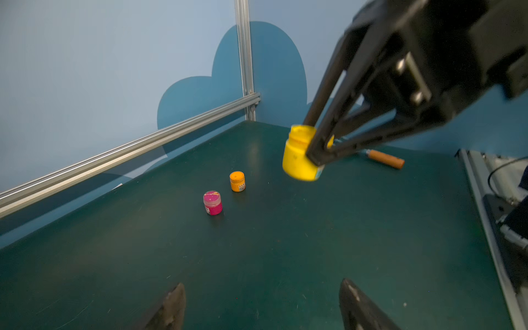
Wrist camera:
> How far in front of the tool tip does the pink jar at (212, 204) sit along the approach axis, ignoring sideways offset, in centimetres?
In the pointing direction, the distance still to close between the jaws and the pink jar at (212, 204) is 22.8 cm.
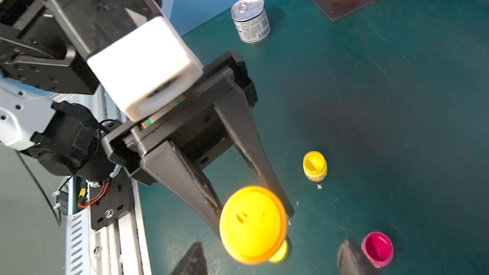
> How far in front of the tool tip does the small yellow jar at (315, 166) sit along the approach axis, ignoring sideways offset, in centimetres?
In the pointing direction, the distance still to close between the jaws and the small yellow jar at (315, 166) is 23.4 cm.
